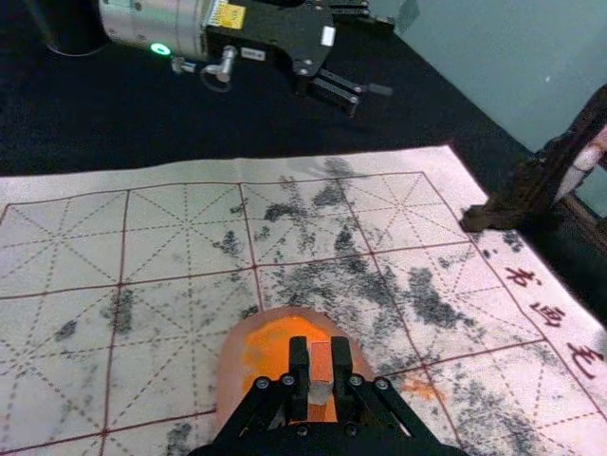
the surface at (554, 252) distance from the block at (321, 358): 0.290 m
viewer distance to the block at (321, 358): 0.147 m
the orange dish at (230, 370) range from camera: 0.222 m
